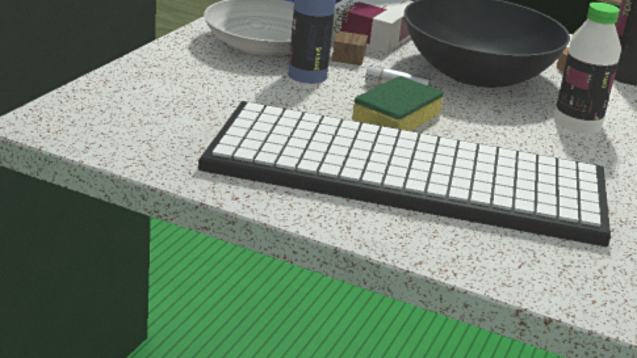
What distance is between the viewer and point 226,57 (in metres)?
1.097

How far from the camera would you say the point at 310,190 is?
84.9 centimetres

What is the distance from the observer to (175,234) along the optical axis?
2.212 meters

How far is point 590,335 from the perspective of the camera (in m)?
0.710

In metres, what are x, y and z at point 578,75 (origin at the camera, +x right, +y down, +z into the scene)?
(0.267, -0.106, 0.986)

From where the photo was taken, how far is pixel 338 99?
3.370ft

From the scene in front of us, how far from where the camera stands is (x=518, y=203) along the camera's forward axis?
0.831m

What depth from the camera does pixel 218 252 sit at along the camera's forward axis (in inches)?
85.16

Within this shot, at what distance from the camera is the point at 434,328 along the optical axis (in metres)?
1.990

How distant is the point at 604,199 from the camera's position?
0.858 meters
